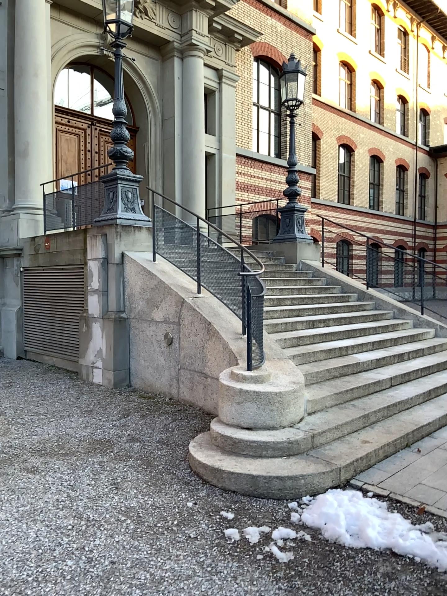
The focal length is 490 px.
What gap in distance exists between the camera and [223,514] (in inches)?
131

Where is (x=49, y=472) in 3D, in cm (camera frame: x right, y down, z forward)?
(-136, 142, 385)

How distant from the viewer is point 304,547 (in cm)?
297

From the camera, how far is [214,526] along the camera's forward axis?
317 cm

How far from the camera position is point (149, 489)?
144 inches

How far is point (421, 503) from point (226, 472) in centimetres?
141

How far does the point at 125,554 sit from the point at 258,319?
2.46 metres

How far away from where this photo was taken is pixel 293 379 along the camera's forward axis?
4.49 m

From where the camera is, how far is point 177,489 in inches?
144

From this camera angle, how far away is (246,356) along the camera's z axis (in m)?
4.66

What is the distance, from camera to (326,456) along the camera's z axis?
3996mm

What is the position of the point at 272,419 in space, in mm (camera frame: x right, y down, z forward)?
(428, 1096, 4230)

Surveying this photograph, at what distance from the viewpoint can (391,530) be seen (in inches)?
124

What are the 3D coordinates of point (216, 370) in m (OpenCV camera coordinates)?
(-0.06, 0.77, 4.80)
